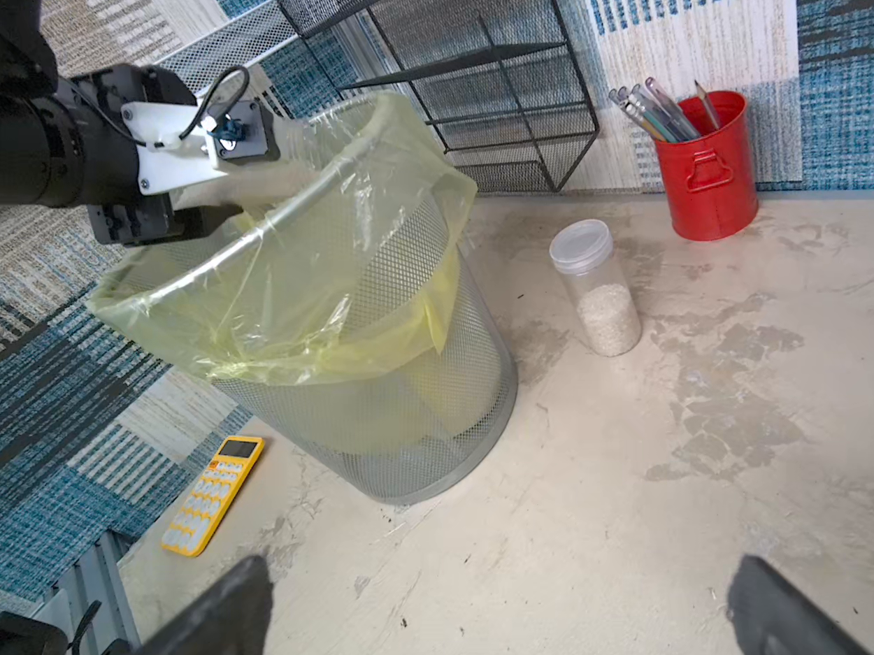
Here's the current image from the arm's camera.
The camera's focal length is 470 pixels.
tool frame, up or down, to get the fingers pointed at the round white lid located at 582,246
down

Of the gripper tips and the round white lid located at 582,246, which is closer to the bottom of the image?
the gripper tips

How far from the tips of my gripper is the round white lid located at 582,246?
about 13.5 inches

